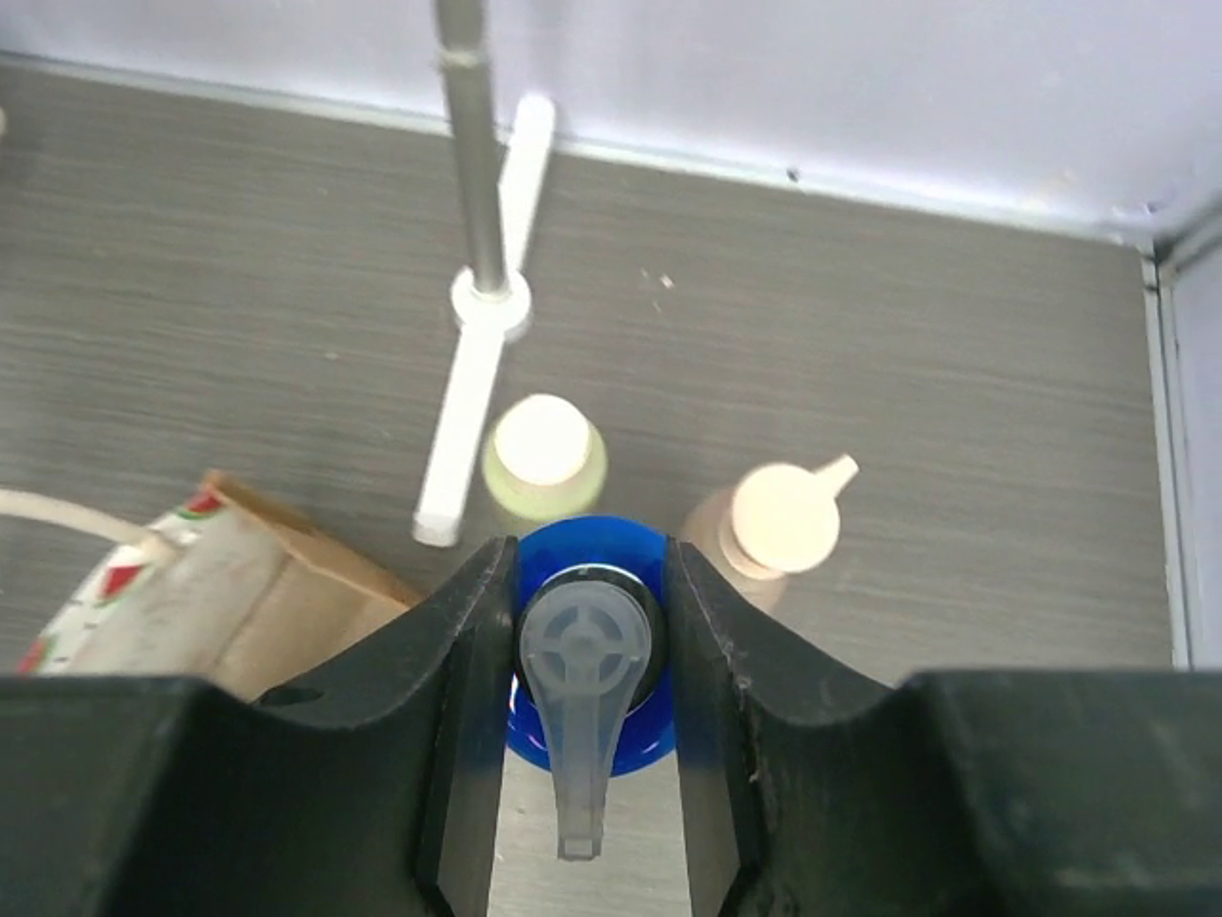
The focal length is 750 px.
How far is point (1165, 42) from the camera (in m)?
0.48
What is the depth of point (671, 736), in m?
0.14
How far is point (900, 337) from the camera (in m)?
0.58
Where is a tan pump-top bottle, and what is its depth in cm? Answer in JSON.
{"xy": [766, 530], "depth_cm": 32.0}
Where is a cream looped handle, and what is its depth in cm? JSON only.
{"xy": [128, 530], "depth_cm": 34.9}
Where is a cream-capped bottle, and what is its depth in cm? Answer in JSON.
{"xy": [545, 453], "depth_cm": 37.6}
